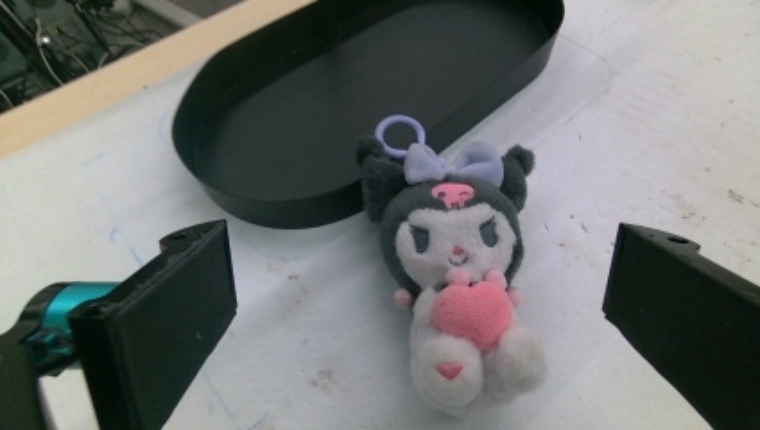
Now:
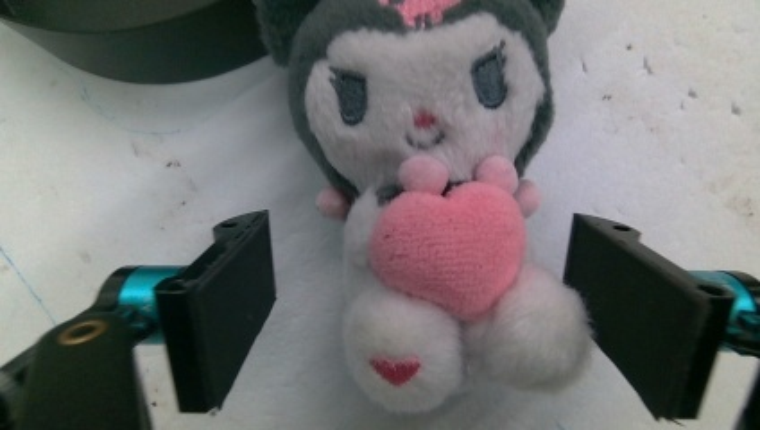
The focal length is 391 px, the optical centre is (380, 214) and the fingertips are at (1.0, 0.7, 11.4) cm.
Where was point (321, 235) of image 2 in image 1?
[387, 325]
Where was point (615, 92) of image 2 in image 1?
[566, 242]
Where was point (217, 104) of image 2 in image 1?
[321, 242]
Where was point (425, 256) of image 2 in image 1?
[462, 312]
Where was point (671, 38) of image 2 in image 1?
[595, 212]
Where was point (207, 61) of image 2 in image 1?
[319, 218]
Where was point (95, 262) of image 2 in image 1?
[238, 338]
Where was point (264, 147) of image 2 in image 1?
[350, 269]
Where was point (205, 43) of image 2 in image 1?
[323, 209]
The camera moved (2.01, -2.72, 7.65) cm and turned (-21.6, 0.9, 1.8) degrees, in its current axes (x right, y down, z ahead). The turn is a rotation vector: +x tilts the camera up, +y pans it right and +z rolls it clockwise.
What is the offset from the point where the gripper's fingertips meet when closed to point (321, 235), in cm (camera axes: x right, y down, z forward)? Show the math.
Match in image 1: (387, 325)
Lens distortion: small
With the camera's turn undone = (387, 325) rotated by (21.6, -0.9, -1.8) degrees = (382, 174)
Shift in x = 382 - 321 = 61 px
Pixels from centre = 382 - 380 = 2 px
Depth = (focal length * move right - pixels from centre * move ahead) / shift = (391 * 2.01 - 2 * 7.65) / 61 = (785.91 - 15.3) / 61 = 770.61 / 61 = 12.6 cm
Right of the camera = (x - centre x) * depth / focal length = (321 - 380) * 12.6 / 391 = -1.9 cm
Down from the camera = (y - centre y) * depth / focal length = (235 - 214) * 12.6 / 391 = 0.7 cm
Offset = (right, down, depth) - fingertips = (-1.9, 0.7, 12.6) - (1.0, 0.7, 11.4) = (-2.9, 0.0, 1.2) cm
Between the fingers? maybe
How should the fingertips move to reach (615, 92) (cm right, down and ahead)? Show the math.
Match in image 1: (566, 242)
Lens distortion: small
With the camera's turn undone = (566, 242) rotated by (21.6, -0.9, -1.8) degrees = (566, 85)
Shift in x = 566 - 615 = -49 px
Pixels from centre = 566 - 380 = 186 px
Depth = (focal length * move right - pixels from centre * move ahead) / shift = (391 * 2.01 - 186 * 7.65) / (-49) = (785.91 - 1422.9) / (-49) = -636.99 / (-49) = 13.0 cm
Right of the camera: about 8.0 cm
Down from the camera: about -4.1 cm
Offset = (right, down, depth) - fingertips = (8.0, -4.1, 13.0) - (1.0, 0.7, 11.4) = (7.0, -4.8, 1.6) cm
Between the fingers? no
